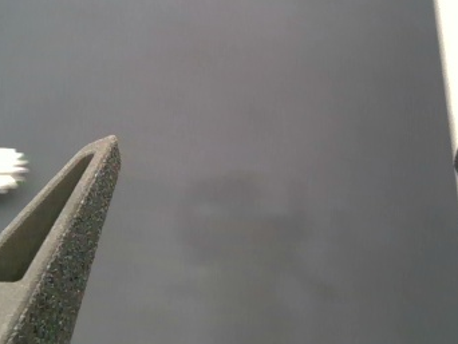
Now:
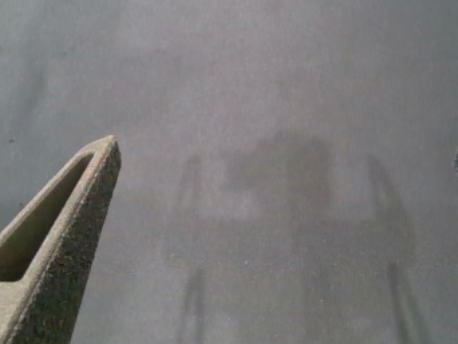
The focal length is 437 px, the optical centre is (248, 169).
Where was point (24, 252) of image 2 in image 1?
on the gripper
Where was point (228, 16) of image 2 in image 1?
[199, 291]
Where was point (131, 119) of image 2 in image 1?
out of view
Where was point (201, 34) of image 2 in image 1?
[177, 302]
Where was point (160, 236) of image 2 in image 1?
out of view
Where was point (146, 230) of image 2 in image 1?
out of view
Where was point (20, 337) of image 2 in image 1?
on the gripper
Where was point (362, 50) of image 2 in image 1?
out of view
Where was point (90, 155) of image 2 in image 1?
on the gripper
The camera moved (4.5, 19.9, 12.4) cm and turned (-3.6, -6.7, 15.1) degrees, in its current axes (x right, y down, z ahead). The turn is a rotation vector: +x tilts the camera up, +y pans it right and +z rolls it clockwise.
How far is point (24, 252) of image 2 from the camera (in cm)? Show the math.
In image 1: it moves with the camera, so can't triangulate
Depth ≈ 8.8 cm
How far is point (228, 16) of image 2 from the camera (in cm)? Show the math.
In image 1: (199, 291)
Lens distortion: small
Without the rotation = (199, 291) rotated by (3.6, 6.7, -15.1) degrees = (279, 264)
Parallax in y = 264 − 16 = 248 px
Pixels from centre = 264 − 169 = 95 px
Depth = (focal length × move down − pixels from centre × move ahead) / parallax = (437 × 19.9 − 95 × 12.4) / 248 = (8696.3 − 1178) / 248 = 7518.3 / 248 = 30.3 cm
